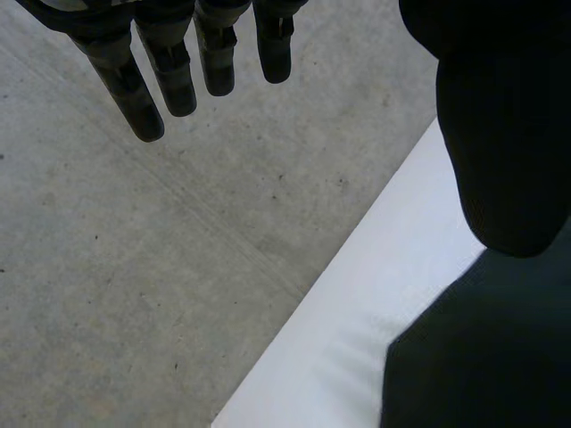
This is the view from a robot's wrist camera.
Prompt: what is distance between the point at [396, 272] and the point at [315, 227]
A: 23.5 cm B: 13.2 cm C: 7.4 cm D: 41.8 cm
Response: A

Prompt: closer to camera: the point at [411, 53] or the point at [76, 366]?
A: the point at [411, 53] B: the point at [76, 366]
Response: B

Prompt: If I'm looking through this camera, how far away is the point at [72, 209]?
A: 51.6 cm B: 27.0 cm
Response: A

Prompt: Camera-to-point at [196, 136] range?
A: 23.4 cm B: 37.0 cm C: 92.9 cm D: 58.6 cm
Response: D

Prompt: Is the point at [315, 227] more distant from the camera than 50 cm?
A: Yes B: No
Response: A

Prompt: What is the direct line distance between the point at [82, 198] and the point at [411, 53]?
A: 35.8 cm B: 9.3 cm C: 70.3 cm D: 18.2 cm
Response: C

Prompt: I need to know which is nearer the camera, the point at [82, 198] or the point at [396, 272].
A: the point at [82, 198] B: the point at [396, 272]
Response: B

